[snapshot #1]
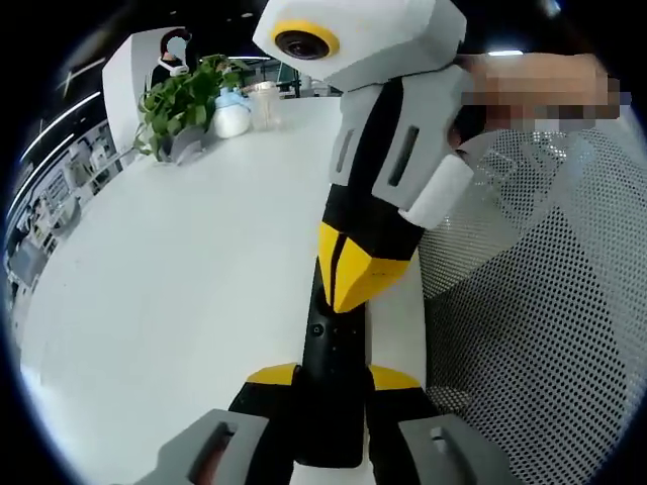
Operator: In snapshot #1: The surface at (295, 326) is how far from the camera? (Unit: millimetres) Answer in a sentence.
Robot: The camera is 136 mm from the surface at (295, 326).
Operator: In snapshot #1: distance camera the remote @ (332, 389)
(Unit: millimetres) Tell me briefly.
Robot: Around 94 mm.
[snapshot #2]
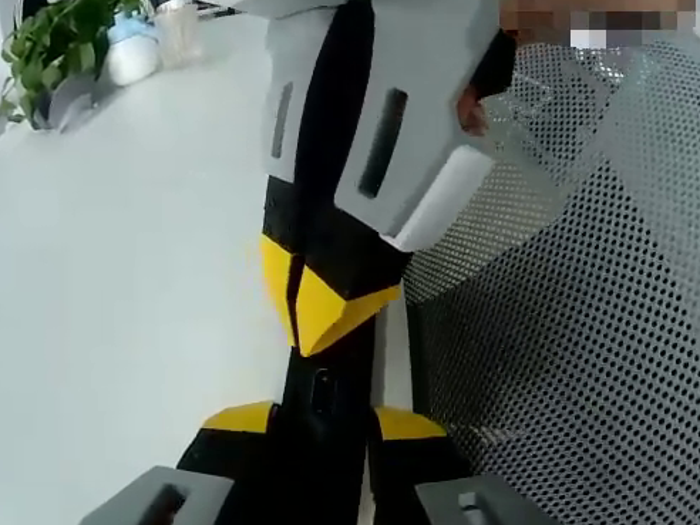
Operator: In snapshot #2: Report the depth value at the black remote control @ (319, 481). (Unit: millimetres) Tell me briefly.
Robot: Around 82 mm.
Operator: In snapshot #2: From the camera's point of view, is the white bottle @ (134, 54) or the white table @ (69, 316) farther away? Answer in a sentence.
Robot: It would be the white bottle.
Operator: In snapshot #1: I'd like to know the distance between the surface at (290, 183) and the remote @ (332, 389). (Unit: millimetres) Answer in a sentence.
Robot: They're about 225 mm apart.
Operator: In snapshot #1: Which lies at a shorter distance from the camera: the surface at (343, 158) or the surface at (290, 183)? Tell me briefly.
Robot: The surface at (343, 158), I think.
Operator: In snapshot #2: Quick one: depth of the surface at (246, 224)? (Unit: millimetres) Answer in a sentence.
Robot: I'd say 174 mm.
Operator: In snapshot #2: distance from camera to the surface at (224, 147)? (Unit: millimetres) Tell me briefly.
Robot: Around 216 mm.
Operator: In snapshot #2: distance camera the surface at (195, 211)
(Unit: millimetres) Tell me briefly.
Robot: Depth: 176 mm.
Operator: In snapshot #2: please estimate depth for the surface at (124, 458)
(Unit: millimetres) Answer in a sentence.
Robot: Its depth is about 92 mm.
